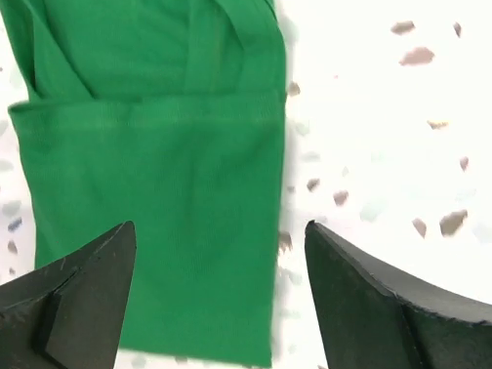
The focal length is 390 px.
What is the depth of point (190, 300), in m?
0.286
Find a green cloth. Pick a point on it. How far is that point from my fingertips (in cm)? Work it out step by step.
Where the fingertips would meet: pixel (218, 232), depth ≈ 14.9 cm
Green cloth: pixel (148, 48), depth ≈ 26.8 cm
Forward = object depth - fingertip depth = 26.8 - 14.9 = 11.9 cm
Right of the fingertips ≈ -5.0 cm
Down from the fingertips ≈ -11.5 cm
Distance = sqrt(forward^2 + right^2 + down^2) = sqrt(11.9^2 + (-5.0)^2 + (-11.5)^2) = 17.3 cm
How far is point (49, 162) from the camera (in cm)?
29.7
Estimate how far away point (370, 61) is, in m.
0.245
